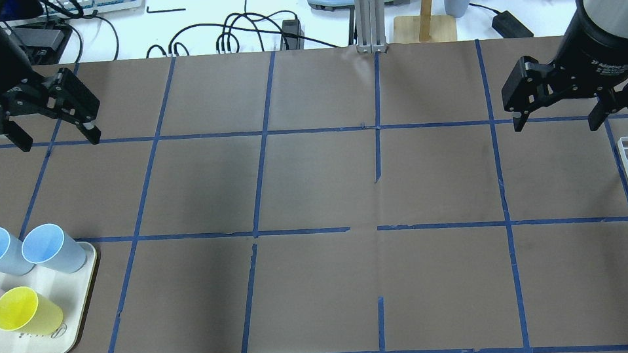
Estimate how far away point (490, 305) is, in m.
0.81
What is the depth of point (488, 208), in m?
0.89
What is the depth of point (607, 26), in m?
0.38
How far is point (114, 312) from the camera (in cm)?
84.1
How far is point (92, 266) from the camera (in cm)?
87.5
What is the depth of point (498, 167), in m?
0.93
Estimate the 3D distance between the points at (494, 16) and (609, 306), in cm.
80.6
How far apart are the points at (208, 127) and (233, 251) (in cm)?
30.7
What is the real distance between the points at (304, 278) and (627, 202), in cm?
63.0
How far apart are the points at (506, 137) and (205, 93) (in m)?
0.68
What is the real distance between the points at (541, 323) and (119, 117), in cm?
99.2
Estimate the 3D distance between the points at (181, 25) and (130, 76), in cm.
26.3
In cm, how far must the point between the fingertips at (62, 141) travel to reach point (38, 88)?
10.4
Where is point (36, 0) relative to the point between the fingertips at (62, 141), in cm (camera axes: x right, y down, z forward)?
2.8, -13.9, -8.5
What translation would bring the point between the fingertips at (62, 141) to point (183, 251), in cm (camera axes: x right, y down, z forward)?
4.1, 15.4, 28.7
